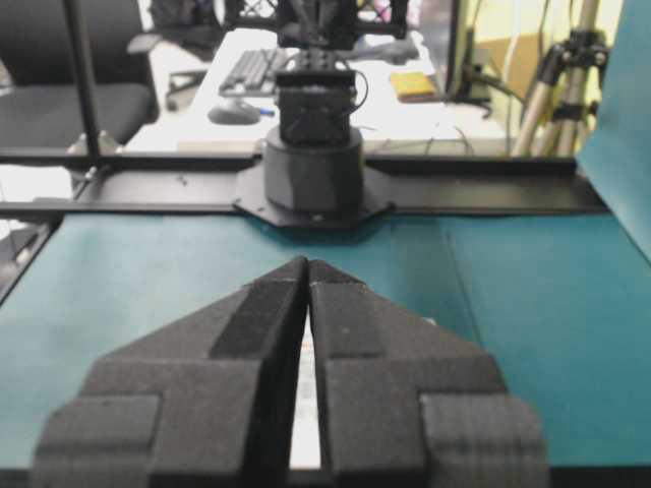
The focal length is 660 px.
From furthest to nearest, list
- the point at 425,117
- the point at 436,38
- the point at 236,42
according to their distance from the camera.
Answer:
the point at 236,42 > the point at 436,38 > the point at 425,117

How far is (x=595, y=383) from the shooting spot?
0.548 meters

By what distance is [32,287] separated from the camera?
66.6cm

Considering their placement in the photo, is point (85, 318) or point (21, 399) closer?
point (21, 399)

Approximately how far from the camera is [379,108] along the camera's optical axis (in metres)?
1.280

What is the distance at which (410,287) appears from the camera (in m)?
0.666

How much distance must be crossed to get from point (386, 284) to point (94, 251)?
1.054ft

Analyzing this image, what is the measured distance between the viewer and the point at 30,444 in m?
0.491

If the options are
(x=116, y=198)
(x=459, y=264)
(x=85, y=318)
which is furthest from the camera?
(x=116, y=198)

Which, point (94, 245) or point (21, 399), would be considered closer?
point (21, 399)

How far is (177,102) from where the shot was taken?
3331 millimetres

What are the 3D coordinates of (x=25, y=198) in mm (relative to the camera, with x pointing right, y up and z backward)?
(-374, 69, -838)

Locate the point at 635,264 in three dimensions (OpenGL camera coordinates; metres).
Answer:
(0.335, -0.013, -0.704)

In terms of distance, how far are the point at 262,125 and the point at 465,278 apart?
0.622m

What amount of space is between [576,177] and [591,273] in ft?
0.805

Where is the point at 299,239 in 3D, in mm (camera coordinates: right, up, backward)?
(-24, 15, -747)

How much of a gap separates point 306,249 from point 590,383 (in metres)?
0.319

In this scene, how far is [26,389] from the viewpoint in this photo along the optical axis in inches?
21.28

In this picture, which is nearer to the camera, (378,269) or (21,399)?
(21,399)

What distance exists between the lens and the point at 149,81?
1960 millimetres

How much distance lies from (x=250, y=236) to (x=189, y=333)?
0.663m

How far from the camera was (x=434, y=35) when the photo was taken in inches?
56.47

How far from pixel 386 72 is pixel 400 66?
1.66 inches
